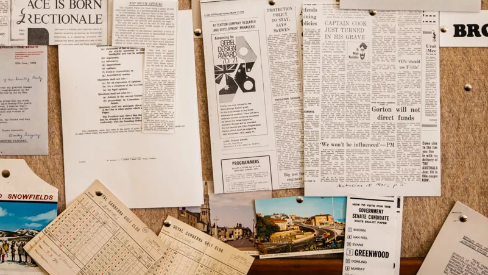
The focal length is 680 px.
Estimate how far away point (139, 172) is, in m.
0.986
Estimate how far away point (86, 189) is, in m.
0.988
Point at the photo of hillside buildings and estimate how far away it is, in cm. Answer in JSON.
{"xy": [225, 217], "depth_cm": 99.1}
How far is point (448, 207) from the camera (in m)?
0.989
